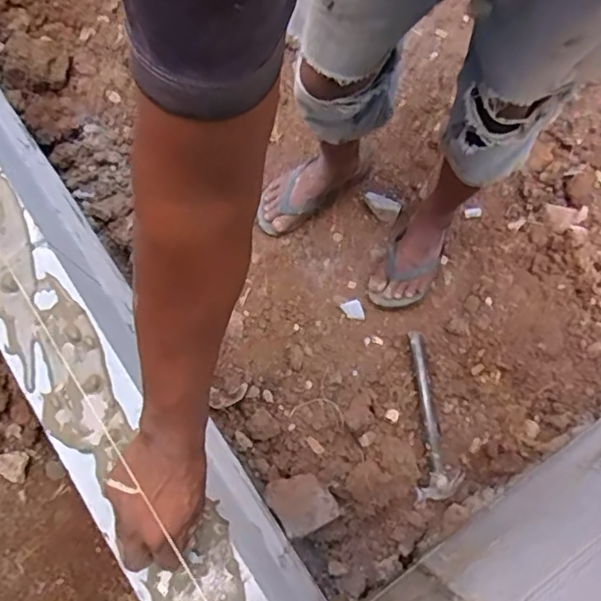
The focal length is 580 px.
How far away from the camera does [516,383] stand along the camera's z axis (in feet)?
3.807

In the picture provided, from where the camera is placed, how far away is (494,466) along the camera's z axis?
1072 mm

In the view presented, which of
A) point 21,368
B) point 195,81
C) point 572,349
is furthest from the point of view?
point 572,349

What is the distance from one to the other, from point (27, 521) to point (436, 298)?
2.874 feet

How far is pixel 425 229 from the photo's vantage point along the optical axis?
3.667ft

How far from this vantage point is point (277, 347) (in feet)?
3.708

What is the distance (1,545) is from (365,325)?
2.531 feet

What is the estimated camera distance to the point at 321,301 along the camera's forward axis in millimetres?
1176

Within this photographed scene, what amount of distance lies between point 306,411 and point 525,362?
1.465 feet

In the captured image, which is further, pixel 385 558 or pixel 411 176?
pixel 411 176

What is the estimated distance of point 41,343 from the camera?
625 millimetres

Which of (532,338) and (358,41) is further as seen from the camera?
(532,338)

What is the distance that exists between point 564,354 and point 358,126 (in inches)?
24.91

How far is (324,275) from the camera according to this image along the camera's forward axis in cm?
119.9

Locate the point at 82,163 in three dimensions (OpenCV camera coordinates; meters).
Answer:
(-0.466, -0.294, 1.248)

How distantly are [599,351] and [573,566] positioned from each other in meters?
0.666

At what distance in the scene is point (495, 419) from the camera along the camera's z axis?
1.139 m

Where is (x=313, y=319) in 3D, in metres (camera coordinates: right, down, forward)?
(0.026, 0.038, 1.158)

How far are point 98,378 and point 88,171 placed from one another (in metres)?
0.773

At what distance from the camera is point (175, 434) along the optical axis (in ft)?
1.546

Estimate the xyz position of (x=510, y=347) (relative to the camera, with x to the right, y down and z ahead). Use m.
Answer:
(0.416, 0.093, 1.153)

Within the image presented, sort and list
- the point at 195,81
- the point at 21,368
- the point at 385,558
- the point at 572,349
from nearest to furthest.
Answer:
the point at 195,81 < the point at 21,368 < the point at 385,558 < the point at 572,349

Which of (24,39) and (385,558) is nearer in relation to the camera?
(385,558)
